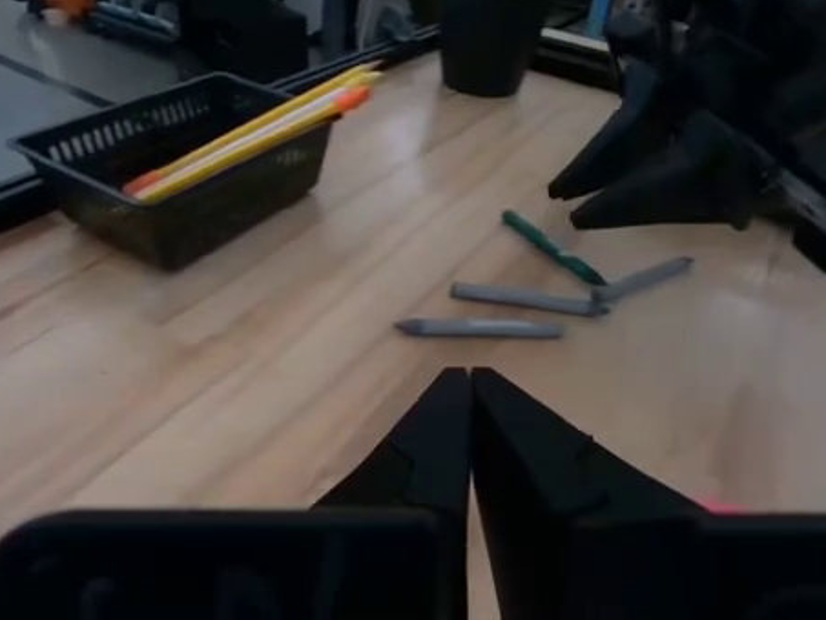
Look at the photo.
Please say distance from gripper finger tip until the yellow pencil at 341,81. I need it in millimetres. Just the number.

318

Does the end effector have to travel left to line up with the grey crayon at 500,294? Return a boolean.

False

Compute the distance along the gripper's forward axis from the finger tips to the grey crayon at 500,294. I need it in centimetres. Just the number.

21

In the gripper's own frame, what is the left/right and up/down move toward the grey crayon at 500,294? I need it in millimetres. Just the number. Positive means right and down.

[33, 56]

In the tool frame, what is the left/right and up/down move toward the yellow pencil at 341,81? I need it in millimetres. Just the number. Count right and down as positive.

[-62, -57]

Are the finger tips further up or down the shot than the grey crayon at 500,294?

Down

